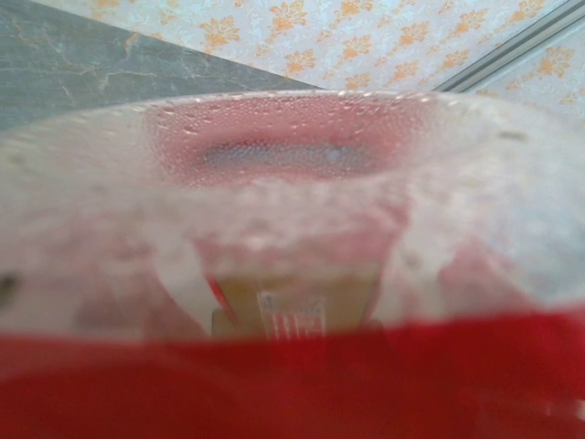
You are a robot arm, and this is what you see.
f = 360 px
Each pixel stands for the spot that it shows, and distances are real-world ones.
Now find how far the spot at pixel (58, 70) is from the spot at pixel (30, 103). Use a full sentence.

The spot at pixel (58, 70) lies at a distance from the spot at pixel (30, 103) of about 51 mm.

Report the point-to-point distance between the spot at pixel (412, 74) and the spot at pixel (323, 16). Use a full sentence.

The spot at pixel (412, 74) and the spot at pixel (323, 16) are 264 mm apart.

What's the camera depth reading for the spot at pixel (58, 70)? Use a full sentence.

The camera is separated from the spot at pixel (58, 70) by 360 mm.

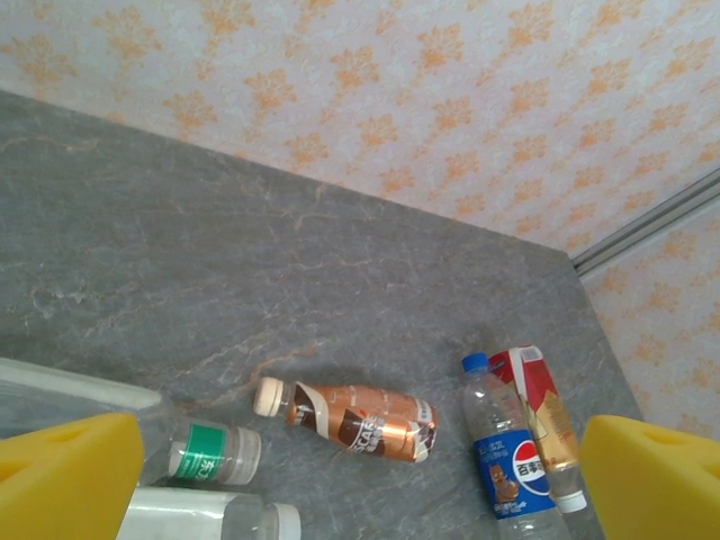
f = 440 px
Now find how far the spot at pixel (141, 88) is from the spot at pixel (33, 299). Use a full sentence.

The spot at pixel (141, 88) lies at a distance from the spot at pixel (33, 299) of about 246 mm.

Report the point-to-point distance between the spot at pixel (646, 347) and the spot at pixel (591, 200). Use a full sentence.

The spot at pixel (646, 347) and the spot at pixel (591, 200) are 280 mm apart.

What's the camera depth reading for the spot at pixel (342, 365)? Use a full sentence.

The camera is separated from the spot at pixel (342, 365) by 464 mm.

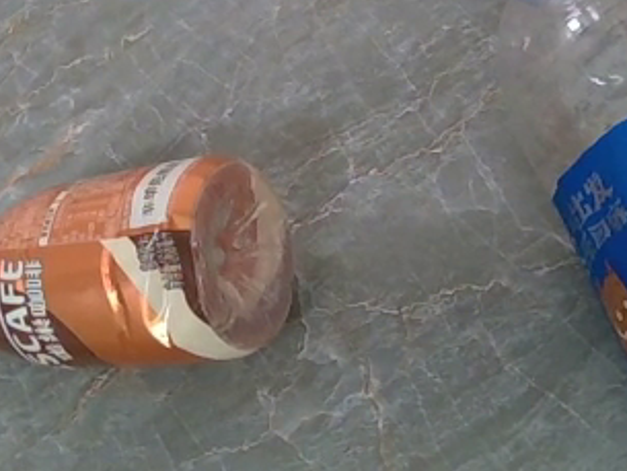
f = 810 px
Now find how far the spot at pixel (50, 83) is from the spot at pixel (77, 60). Use a full sentence.

The spot at pixel (50, 83) lies at a distance from the spot at pixel (77, 60) of about 16 mm.

Report the point-to-point distance between the spot at pixel (609, 264) and the spot at pixel (397, 91). Use a full sentence.

The spot at pixel (609, 264) and the spot at pixel (397, 91) are 112 mm apart.

What's the camera depth reading for the spot at pixel (397, 91)? Use a full sentence.

The camera is separated from the spot at pixel (397, 91) by 282 mm.

